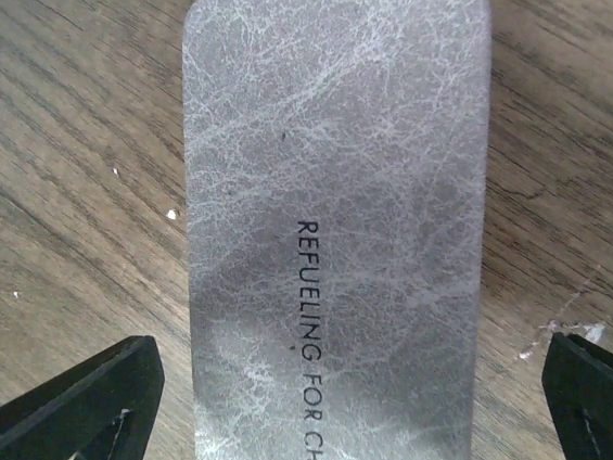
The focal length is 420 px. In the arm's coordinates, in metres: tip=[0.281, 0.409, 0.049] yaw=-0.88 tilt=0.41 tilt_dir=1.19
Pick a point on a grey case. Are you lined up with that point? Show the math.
Grey case: at (336, 96)
Going straight down, the gripper lands at: (352, 359)
Gap right in the picture ~ -0.003 m
Gap up in the picture ~ 0.057 m
Picture right, in the arm's axes = (cos(yaw), sin(yaw)) = (cos(-0.88), sin(-0.88)) = (0.637, -0.771)
Picture up, in the arm's axes = (-sin(yaw), cos(yaw)) = (0.771, 0.637)
Move = gap right * picture right + gap up * picture up = -0.003 * (0.637, -0.771) + 0.057 * (0.771, 0.637) = (0.042, 0.039) m
Target = tip + move = (0.281, 0.409) + (0.042, 0.039) = (0.323, 0.448) m
Distance to move = sqrt(0.042**2 + 0.039**2) = 0.057 m
Lined up (within 0.02 m)? 0.057 >= 0.02, so no
